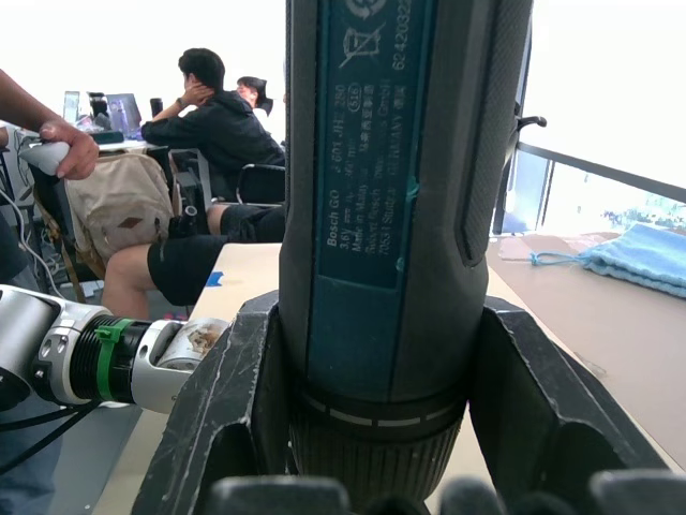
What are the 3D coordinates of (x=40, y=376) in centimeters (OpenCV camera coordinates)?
(-20.2, 7.8, 27.5)

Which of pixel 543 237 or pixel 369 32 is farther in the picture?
pixel 543 237

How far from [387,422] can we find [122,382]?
25.8 centimetres

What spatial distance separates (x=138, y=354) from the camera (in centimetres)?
27.1

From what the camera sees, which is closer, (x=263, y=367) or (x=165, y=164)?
(x=263, y=367)

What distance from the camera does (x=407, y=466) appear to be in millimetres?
79

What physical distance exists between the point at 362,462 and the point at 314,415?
0.041 ft

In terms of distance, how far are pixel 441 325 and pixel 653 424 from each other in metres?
0.354

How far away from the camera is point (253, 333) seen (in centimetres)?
7.0

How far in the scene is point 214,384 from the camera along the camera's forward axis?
2.44 inches

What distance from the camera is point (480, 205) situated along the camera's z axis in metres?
0.062

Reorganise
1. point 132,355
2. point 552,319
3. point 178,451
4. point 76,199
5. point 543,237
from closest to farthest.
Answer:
point 178,451 < point 132,355 < point 552,319 < point 543,237 < point 76,199

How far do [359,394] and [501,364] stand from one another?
2.4cm

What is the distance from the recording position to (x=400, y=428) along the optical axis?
0.242ft

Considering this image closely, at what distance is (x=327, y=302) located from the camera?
0.068m

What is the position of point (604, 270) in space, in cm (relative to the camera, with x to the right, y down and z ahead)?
(36.0, 2.0, 59.4)

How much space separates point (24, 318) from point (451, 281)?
32.0 centimetres

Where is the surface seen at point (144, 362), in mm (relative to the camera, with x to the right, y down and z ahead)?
(-129, 67, 268)

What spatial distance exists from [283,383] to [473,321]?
1.40 inches

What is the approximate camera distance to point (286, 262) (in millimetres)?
70

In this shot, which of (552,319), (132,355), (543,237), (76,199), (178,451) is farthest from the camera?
(76,199)

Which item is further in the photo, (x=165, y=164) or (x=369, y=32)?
(x=165, y=164)

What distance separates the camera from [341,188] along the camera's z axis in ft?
0.202
